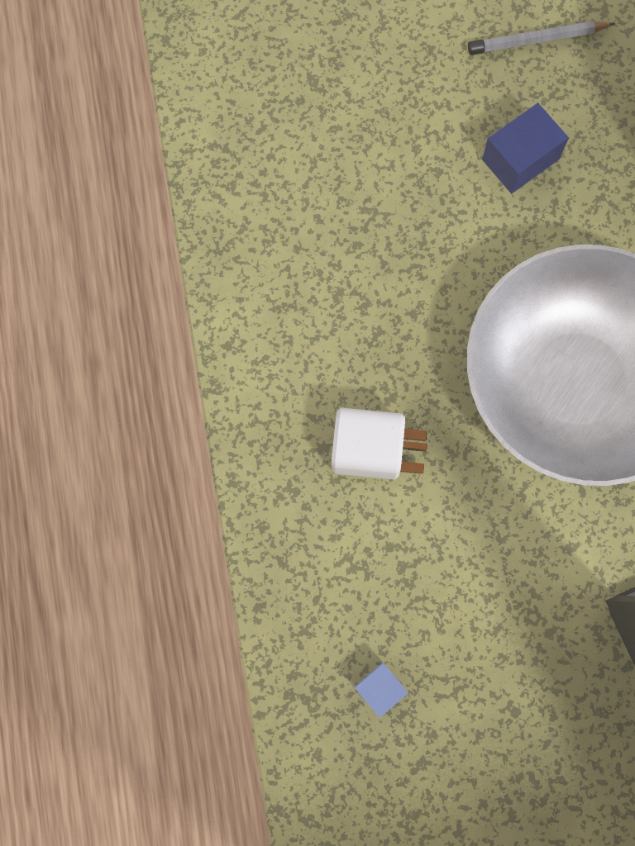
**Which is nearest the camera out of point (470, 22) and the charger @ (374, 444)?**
The charger @ (374, 444).

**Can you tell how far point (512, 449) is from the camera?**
0.625 m.

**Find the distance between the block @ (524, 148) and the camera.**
0.681 m.

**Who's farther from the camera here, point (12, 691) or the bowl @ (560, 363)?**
Point (12, 691).

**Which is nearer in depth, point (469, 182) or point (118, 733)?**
Point (469, 182).

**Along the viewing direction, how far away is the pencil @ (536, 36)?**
0.723 m.

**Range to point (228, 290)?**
0.702 m.

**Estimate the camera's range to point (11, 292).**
1.618 m.

